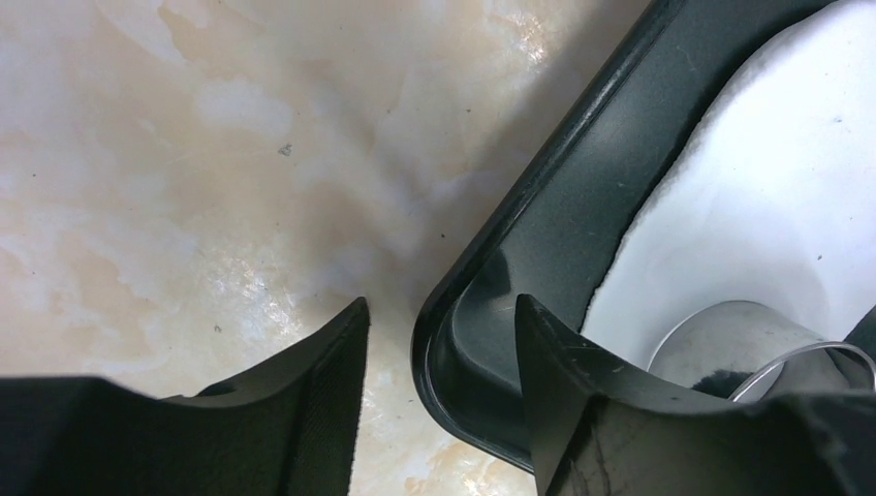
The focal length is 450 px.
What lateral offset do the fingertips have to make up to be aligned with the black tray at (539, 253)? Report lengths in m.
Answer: right: 0.033 m
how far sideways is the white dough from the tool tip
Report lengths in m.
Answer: right: 0.114 m
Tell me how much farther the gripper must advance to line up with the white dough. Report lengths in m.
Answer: about 0.029 m
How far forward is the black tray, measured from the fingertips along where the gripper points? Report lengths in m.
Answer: about 0.019 m
